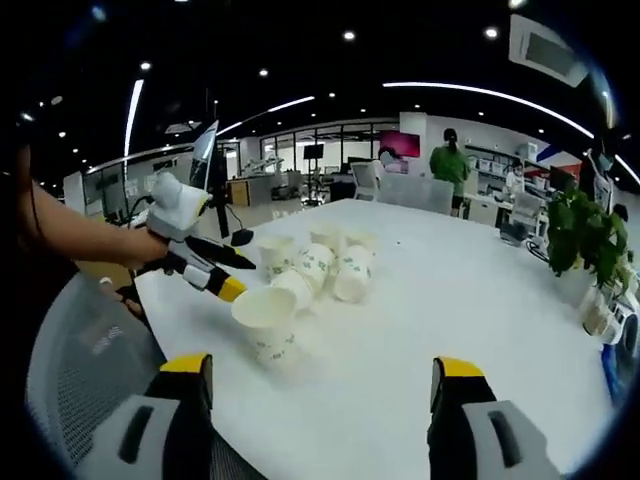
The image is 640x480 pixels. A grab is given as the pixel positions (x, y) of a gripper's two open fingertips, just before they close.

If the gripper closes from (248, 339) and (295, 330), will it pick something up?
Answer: No

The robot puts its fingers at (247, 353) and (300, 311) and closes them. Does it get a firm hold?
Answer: Yes

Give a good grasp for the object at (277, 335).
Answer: [[232, 336], [299, 310]]

